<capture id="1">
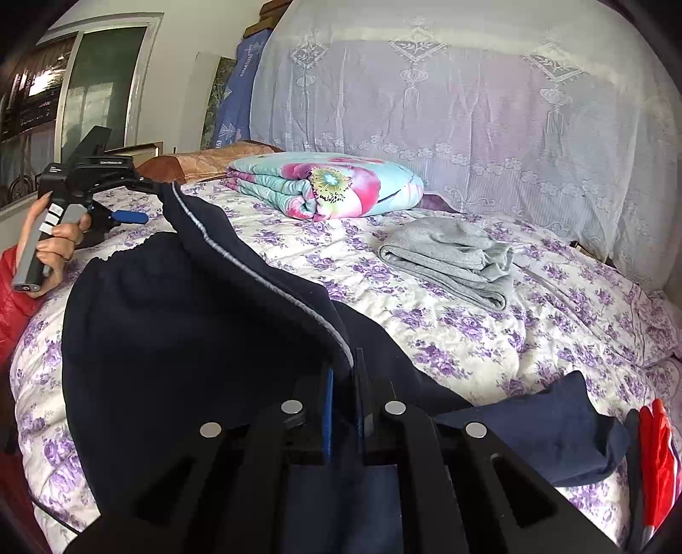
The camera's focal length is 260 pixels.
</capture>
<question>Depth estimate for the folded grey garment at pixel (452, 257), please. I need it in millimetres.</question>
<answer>Somewhere near 394 mm.</answer>
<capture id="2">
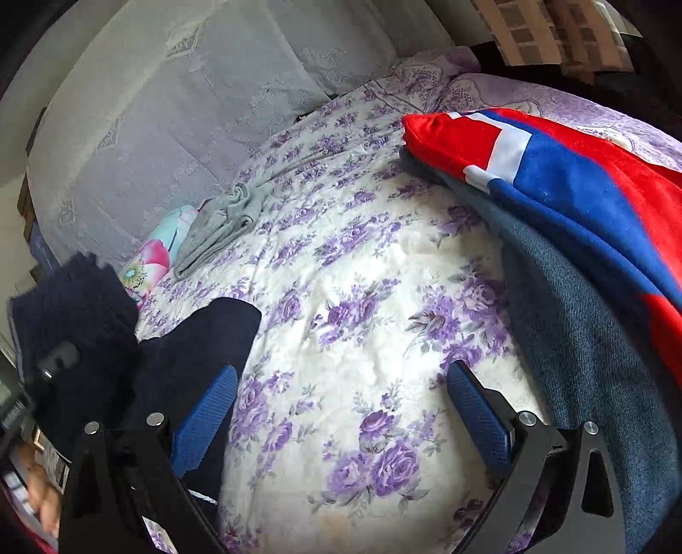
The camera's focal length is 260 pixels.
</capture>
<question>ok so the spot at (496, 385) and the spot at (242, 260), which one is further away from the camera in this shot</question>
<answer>The spot at (242, 260) lies farther out.</answer>
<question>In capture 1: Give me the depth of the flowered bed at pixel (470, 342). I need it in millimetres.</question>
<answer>About 282 mm from the camera.</answer>
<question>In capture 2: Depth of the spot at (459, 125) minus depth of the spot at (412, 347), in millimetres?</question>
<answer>Roughly 69 mm farther from the camera.</answer>
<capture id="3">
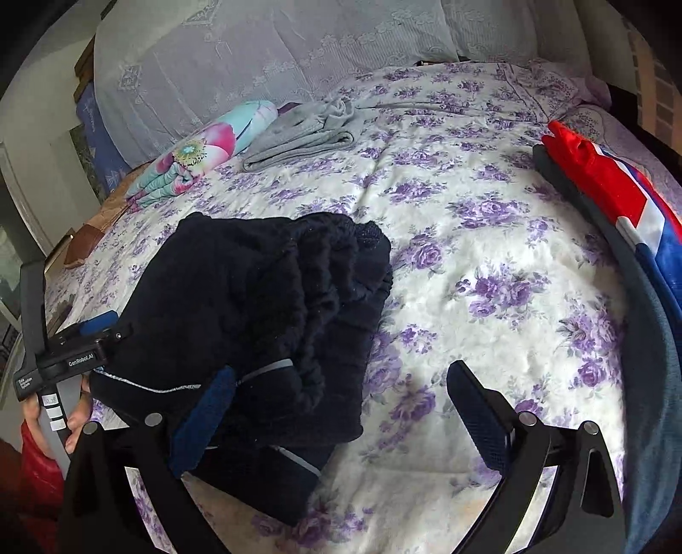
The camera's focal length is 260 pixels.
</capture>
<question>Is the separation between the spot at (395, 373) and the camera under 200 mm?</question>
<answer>Yes</answer>
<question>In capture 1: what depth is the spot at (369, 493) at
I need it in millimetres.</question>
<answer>Looks like 102 mm.</answer>
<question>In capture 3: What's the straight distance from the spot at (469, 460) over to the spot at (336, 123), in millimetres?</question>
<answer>It's about 522 mm.</answer>
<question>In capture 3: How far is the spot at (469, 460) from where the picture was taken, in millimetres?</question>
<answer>Close to 90 mm.</answer>
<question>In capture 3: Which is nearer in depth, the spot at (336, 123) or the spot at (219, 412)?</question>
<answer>the spot at (219, 412)</answer>
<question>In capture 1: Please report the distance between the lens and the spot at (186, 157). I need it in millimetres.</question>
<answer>Around 644 mm.</answer>
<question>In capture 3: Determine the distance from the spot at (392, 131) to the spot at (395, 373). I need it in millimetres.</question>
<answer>Around 460 mm, point to point.</answer>
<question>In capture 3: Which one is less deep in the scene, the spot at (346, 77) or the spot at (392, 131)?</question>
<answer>Looks like the spot at (392, 131).</answer>
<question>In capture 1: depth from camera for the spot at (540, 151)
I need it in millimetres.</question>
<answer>About 462 mm.</answer>
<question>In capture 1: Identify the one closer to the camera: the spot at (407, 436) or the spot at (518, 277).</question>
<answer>The spot at (407, 436), by the look of it.</answer>
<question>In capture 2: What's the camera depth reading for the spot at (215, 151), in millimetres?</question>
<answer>It's 691 mm away.</answer>
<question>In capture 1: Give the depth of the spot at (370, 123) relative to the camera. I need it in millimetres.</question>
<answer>The camera is 760 mm from the spot at (370, 123).</answer>
